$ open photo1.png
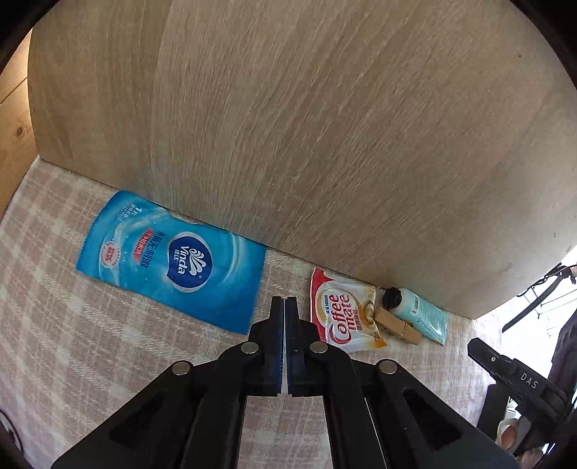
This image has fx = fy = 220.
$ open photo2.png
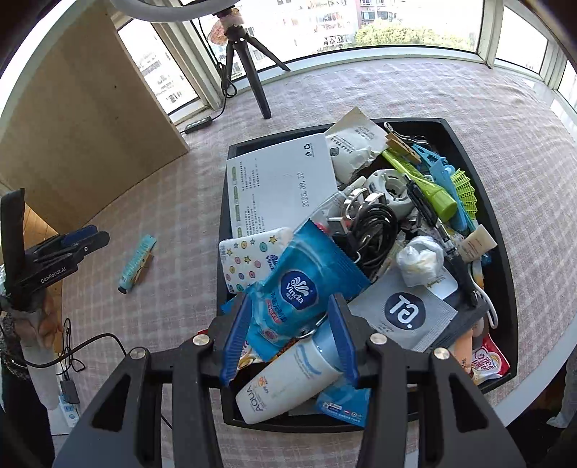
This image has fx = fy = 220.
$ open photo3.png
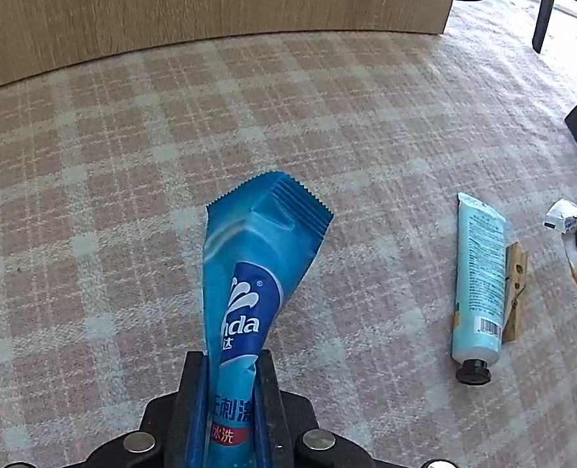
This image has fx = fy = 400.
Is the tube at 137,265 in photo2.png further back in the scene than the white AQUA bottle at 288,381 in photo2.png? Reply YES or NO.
YES.
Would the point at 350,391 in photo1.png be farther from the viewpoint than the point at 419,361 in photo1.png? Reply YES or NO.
NO.
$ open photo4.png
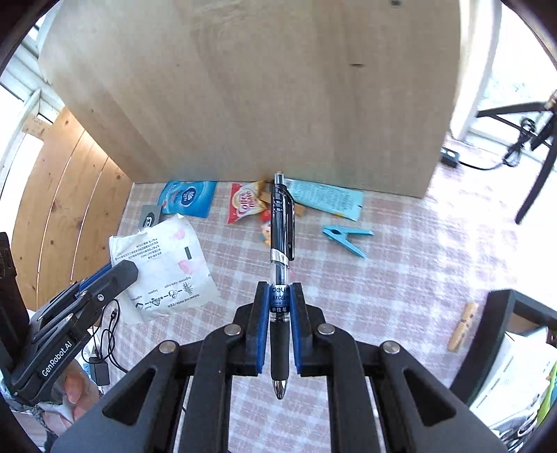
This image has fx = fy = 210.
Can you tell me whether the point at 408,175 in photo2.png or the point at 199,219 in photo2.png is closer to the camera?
point at 408,175 in photo2.png
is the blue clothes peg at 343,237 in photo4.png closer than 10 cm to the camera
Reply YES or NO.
NO.
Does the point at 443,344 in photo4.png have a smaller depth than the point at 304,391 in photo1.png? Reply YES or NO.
NO.
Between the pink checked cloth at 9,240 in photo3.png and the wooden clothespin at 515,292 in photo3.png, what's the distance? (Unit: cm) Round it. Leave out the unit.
27
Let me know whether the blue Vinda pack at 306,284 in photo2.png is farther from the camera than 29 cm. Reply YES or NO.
NO.
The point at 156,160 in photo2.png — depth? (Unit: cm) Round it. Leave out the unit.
38
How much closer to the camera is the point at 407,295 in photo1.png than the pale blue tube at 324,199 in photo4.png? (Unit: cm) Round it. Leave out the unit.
6
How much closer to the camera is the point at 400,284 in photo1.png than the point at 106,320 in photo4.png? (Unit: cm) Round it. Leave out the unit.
11
